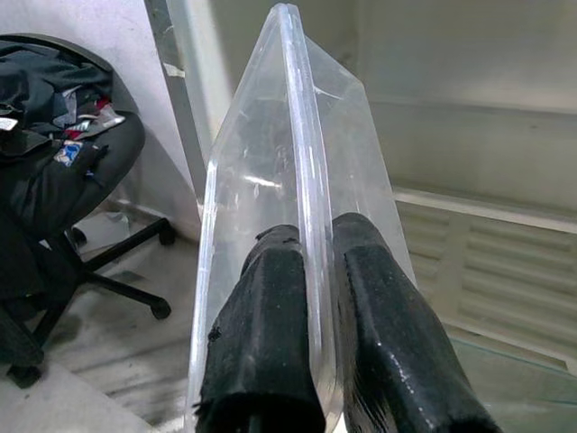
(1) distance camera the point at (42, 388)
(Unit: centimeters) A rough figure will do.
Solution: 88 centimeters
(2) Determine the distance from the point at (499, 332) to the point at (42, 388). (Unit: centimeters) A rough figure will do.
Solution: 99 centimeters
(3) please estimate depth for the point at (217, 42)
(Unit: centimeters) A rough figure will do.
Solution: 25 centimeters
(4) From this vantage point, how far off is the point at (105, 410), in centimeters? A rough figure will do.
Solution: 84 centimeters
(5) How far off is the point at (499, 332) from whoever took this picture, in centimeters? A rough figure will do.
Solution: 41 centimeters
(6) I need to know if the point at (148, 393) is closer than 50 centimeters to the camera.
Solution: nope
